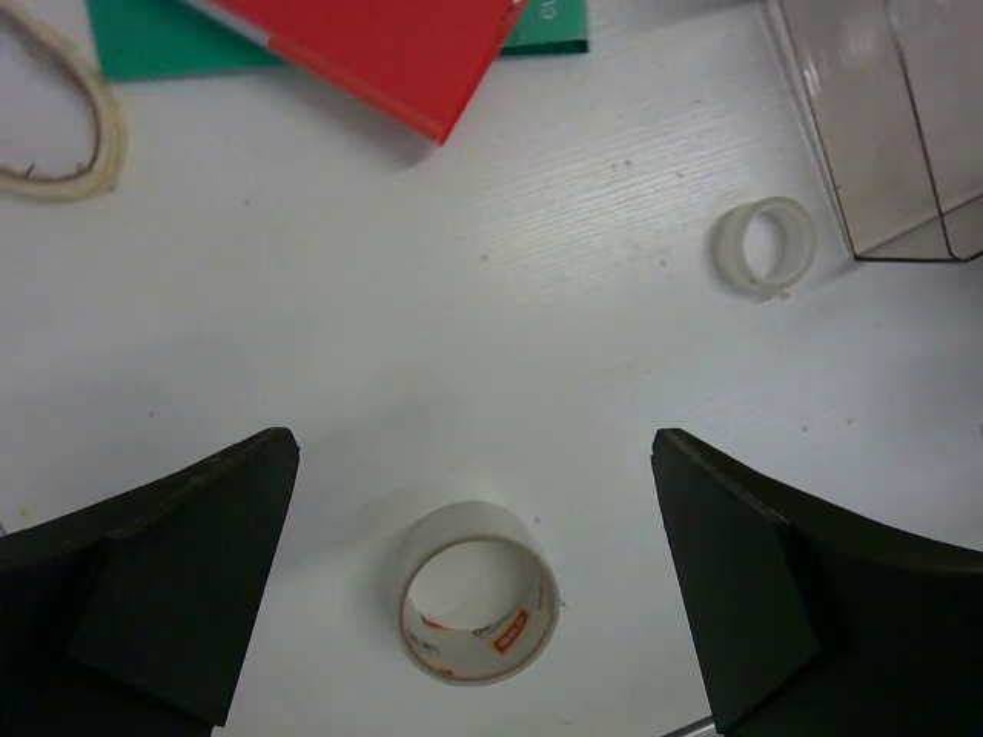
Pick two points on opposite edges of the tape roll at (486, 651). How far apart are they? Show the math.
Physical span ≈ 9.4 cm
Opposite edges: (478, 501), (478, 684)
Span in the image = 684 - 501 = 183 px
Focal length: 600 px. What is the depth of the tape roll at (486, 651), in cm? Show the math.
Distance = focal length · physical span / span in the image = 600 · 9.4 / 183 = 30.8 cm
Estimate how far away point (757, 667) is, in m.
0.092
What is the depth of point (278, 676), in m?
0.342
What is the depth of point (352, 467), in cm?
32.9
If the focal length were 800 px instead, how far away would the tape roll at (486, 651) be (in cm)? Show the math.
Distance = focal length · physical span / span in the image = 800 · 9.4 / 183 = 41.1 cm
